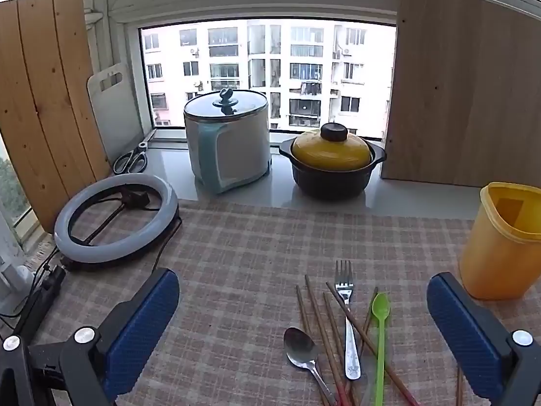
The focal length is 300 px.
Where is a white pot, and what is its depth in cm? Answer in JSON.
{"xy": [226, 124], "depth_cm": 49.7}
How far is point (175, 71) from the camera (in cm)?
68.2
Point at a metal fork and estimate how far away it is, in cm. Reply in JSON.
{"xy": [343, 274], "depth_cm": 41.4}
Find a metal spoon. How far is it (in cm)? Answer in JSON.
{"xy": [299, 347], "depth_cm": 30.7}
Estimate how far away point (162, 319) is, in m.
0.092
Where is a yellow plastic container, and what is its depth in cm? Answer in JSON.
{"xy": [494, 263], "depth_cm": 32.0}
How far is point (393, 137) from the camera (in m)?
0.588
